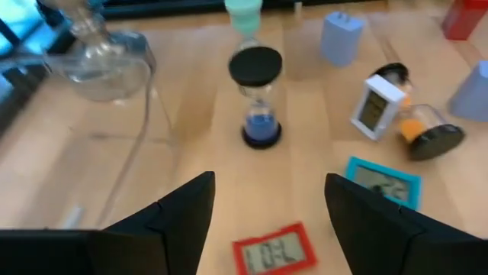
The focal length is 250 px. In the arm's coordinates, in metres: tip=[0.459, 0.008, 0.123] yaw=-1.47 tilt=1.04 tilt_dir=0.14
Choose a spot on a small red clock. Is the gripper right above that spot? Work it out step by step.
Small red clock: at (276, 254)
Spot straight below the gripper: (270, 254)
Gap right in the picture ≈ 0.005 m
Gap up in the picture ≈ -0.001 m
Picture right, in the arm's axes = (cos(yaw), sin(yaw)) = (cos(-1.47), sin(-1.47)) = (0.101, -0.995)
Picture up, in the arm's axes = (-sin(yaw), cos(yaw)) = (0.995, 0.101)
Move = gap right × picture right + gap up × picture up = 0.005 × (0.101, -0.995) + (-0.001) × (0.995, 0.101) = (0.000, -0.005) m
Target = tip + move = (0.459, 0.008) + (0.000, -0.005) = (0.459, 0.003) m
Length of the move = √(0.000² + (-0.005)²) = 0.005 m
Lined up (within 0.02 m)? 0.005 < 0.02, so yes
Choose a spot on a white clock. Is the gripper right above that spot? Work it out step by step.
White clock: at (375, 108)
Spot straight below the gripper: (270, 254)
Gap right in the picture ≈ 0.112 m
Gap up in the picture ≈ 0.123 m
Picture right, in the arm's axes = (cos(yaw), sin(yaw)) = (cos(-1.47), sin(-1.47)) = (0.101, -0.995)
Picture up, in the arm's axes = (-sin(yaw), cos(yaw)) = (0.995, 0.101)
Move = gap right × picture right + gap up × picture up = 0.112 × (0.101, -0.995) + 0.123 × (0.995, 0.101) = (0.134, -0.099) m
Target = tip + move = (0.459, 0.008) + (0.134, -0.099) = (0.593, -0.091) m
Length of the move = √(0.134² + (-0.099)²) = 0.167 m
Lined up (within 0.02 m)? 0.167 ≥ 0.02, so no
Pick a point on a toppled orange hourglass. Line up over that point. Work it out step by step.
Toppled orange hourglass: at (427, 130)
Spot straight below the gripper: (270, 254)
Gap right in the picture ≈ 0.148 m
Gap up in the picture ≈ 0.092 m
Picture right, in the arm's axes = (cos(yaw), sin(yaw)) = (cos(-1.47), sin(-1.47)) = (0.101, -0.995)
Picture up, in the arm's axes = (-sin(yaw), cos(yaw)) = (0.995, 0.101)
Move = gap right × picture right + gap up × picture up = 0.148 × (0.101, -0.995) + 0.092 × (0.995, 0.101) = (0.106, -0.138) m
Target = tip + move = (0.459, 0.008) + (0.106, -0.138) = (0.565, -0.130) m
Length of the move = √(0.106² + (-0.138)²) = 0.174 m
Already lined up (within 0.02 m)? 0.174 ≥ 0.02, so no
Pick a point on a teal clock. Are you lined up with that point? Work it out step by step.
Teal clock: at (385, 182)
Spot straight below the gripper: (270, 254)
Gap right in the picture ≈ 0.109 m
Gap up in the picture ≈ 0.057 m
Picture right, in the arm's axes = (cos(yaw), sin(yaw)) = (cos(-1.47), sin(-1.47)) = (0.101, -0.995)
Picture up, in the arm's axes = (-sin(yaw), cos(yaw)) = (0.995, 0.101)
Move = gap right × picture right + gap up × picture up = 0.109 × (0.101, -0.995) + 0.057 × (0.995, 0.101) = (0.068, -0.103) m
Target = tip + move = (0.459, 0.008) + (0.068, -0.103) = (0.527, -0.095) m
Length of the move = √(0.068² + (-0.103)²) = 0.123 m
Lined up (within 0.02 m)? 0.123 ≥ 0.02, so no
